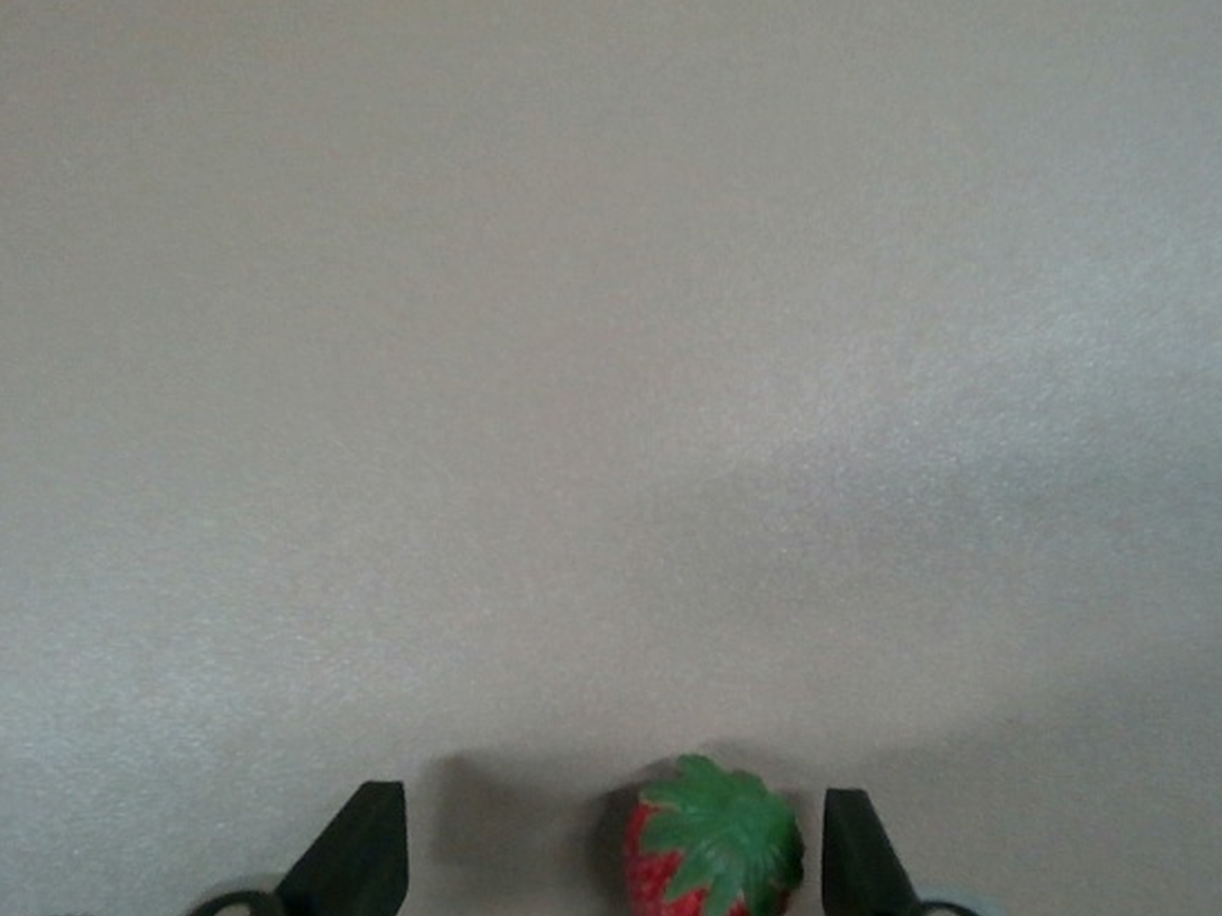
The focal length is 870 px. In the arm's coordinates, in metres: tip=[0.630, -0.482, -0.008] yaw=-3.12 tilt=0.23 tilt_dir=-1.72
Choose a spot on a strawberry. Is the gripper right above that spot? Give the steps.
Strawberry: at (713, 838)
Where the gripper would land: (614, 850)
Error right in the image ≈ 0.016 m
Error up in the image ≈ 0.009 m
Image right, in the arm's axes = (cos(yaw), sin(yaw)) = (cos(-3.12), sin(-3.12)) = (-1.000, -0.022)
Image up, in the arm's axes = (-sin(yaw), cos(yaw)) = (0.022, -1.000)
Move = error right · image right + error up · image up = 0.016 · (-1.000, -0.022) + 0.009 · (0.022, -1.000) = (-0.016, -0.009) m
Goal = tip + move = (0.630, -0.482) + (-0.016, -0.009) = (0.614, -0.491) m
Length of the move = √((-0.016)² + (-0.009)²) = 0.018 m
Lined up (within 0.02 m)? 0.018 < 0.02, so yes
